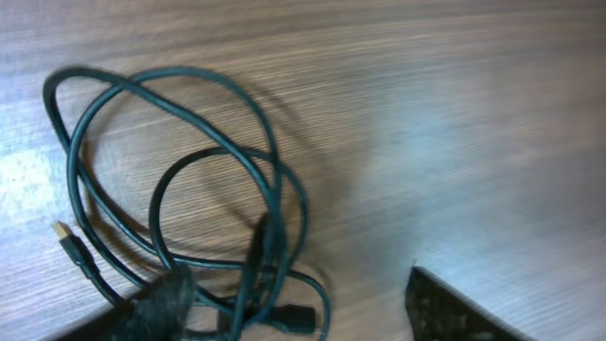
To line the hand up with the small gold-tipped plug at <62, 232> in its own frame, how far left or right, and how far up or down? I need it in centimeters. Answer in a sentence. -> Aligning the claw with the small gold-tipped plug at <62, 232> in the end effector's frame takes 15.9 centimeters to the left and 5.2 centimeters down.
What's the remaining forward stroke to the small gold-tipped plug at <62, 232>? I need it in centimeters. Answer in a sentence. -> The gripper's remaining advance to be level with the small gold-tipped plug at <62, 232> is 9.1 centimeters.
